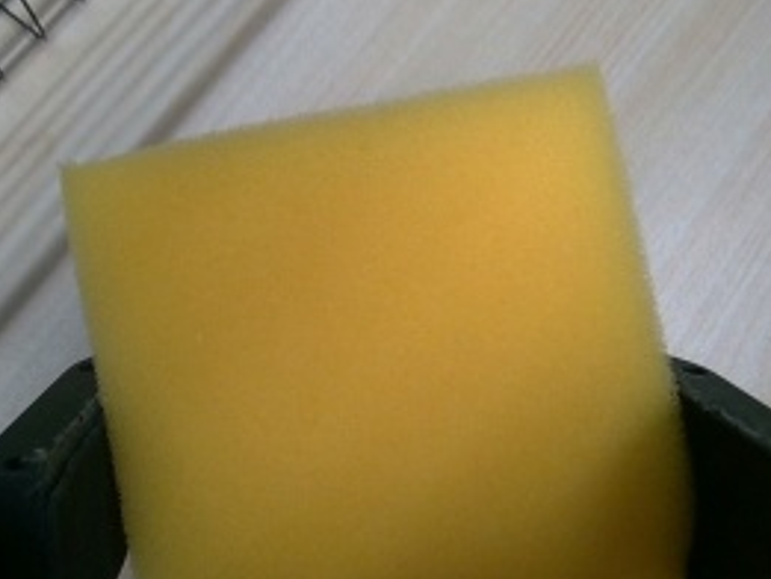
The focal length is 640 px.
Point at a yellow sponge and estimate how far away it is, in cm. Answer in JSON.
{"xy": [382, 370], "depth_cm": 7.4}
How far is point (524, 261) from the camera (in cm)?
7.5
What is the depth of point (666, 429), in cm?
7.9
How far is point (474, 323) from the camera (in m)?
0.07
